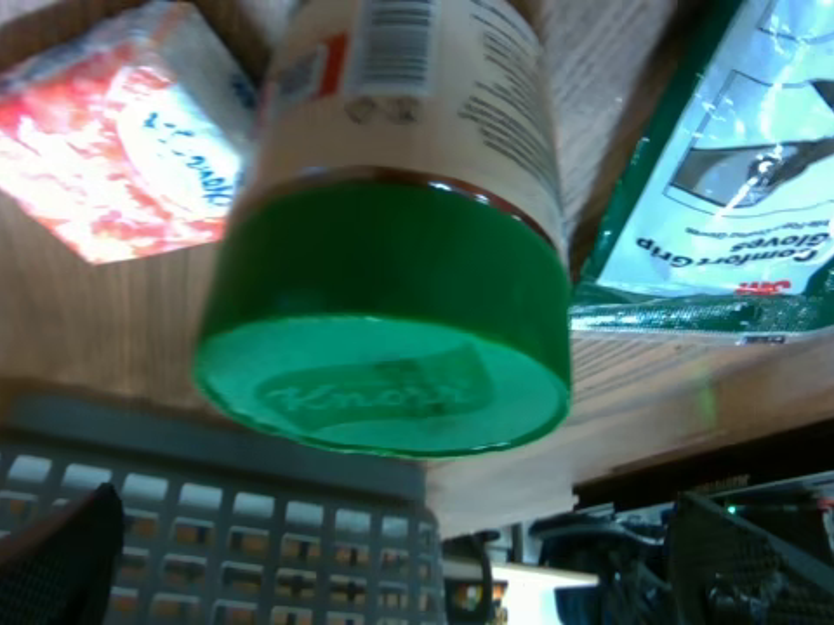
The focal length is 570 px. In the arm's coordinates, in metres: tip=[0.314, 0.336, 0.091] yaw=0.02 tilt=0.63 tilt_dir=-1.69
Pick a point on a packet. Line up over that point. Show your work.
Packet: at (105, 131)
Spot straight below the gripper: (403, 412)
Error right in the image ≈ -0.075 m
Error up in the image ≈ 0.009 m
Image right, in the arm's axes = (cos(yaw), sin(yaw)) = (cos(0.02), sin(0.02)) = (1.000, 0.020)
Image up, in the arm's axes = (-sin(yaw), cos(yaw)) = (-0.020, 1.000)
Move = error right × image right + error up × image up = -0.075 × (1.000, 0.020) + 0.009 × (-0.020, 1.000) = (-0.075, 0.007) m
Target = tip + move = (0.314, 0.336) + (-0.075, 0.007) = (0.239, 0.343) m
Distance to move = √((-0.075)² + 0.007²) = 0.075 m
Lined up before the move (within 0.02 m)? 0.075 ≥ 0.02, so no
